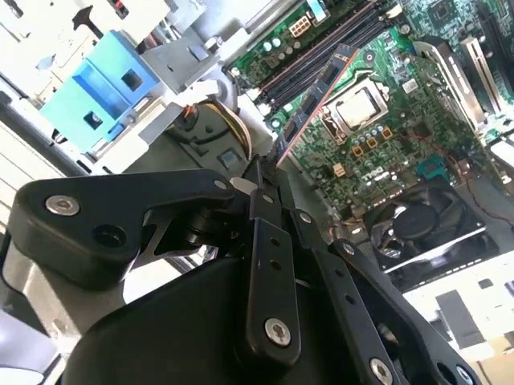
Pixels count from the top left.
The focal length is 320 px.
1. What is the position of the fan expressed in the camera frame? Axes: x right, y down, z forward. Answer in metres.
(0.152, 0.035, 0.297)
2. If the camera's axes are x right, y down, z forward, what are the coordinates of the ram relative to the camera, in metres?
(0.029, -0.043, 0.164)
